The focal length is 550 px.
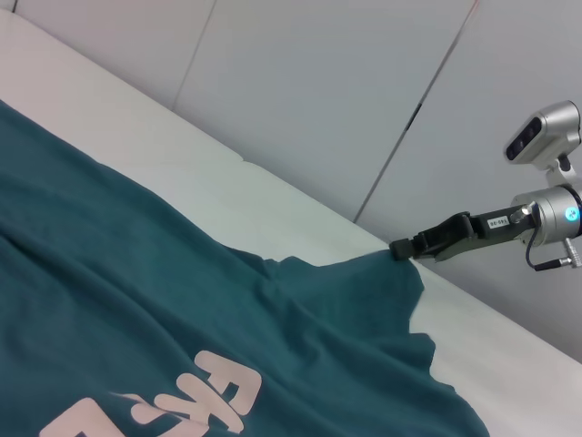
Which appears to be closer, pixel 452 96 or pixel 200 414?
pixel 200 414

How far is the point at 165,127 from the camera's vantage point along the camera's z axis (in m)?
0.836

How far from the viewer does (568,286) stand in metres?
0.763

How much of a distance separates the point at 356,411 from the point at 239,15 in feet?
2.281

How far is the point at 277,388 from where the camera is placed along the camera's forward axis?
36.2cm

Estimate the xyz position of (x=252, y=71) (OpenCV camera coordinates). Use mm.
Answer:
(-52, -244, 897)

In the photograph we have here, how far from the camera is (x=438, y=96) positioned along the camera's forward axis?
0.794 m

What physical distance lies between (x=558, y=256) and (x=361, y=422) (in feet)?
1.660

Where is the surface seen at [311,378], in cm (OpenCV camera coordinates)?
(1.9, 11.2, 39.8)

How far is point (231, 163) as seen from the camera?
829 millimetres

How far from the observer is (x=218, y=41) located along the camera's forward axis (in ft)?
2.991

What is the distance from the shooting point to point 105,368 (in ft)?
1.027

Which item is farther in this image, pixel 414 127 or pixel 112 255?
pixel 414 127

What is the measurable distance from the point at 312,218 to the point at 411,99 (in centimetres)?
23.1

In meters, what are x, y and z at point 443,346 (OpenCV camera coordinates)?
(0.162, 0.127, 0.571)

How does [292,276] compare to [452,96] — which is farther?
[452,96]

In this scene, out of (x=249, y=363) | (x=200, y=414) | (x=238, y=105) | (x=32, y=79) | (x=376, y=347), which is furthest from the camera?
(x=238, y=105)

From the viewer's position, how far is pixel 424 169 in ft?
2.678

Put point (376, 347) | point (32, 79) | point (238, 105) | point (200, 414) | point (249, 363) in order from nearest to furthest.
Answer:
point (200, 414)
point (249, 363)
point (376, 347)
point (32, 79)
point (238, 105)

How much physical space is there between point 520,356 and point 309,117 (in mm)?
455

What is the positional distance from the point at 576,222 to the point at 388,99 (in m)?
0.344

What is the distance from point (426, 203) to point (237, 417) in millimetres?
569

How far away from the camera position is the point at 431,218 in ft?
2.700
